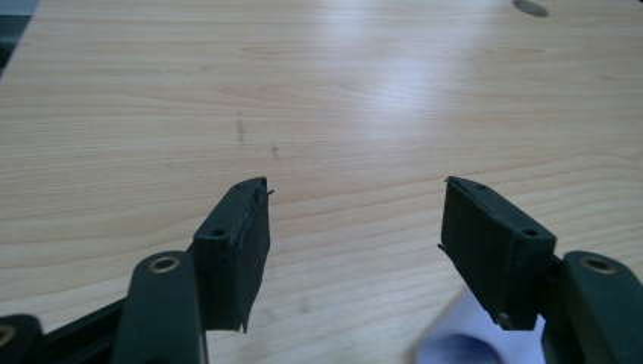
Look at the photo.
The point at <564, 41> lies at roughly 38.6 cm from the camera.
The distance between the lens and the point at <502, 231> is 7.3 cm.
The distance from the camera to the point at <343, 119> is 24.2 cm.
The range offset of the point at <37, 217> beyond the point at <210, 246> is 9.4 cm.
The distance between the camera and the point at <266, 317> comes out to 15.0 cm.
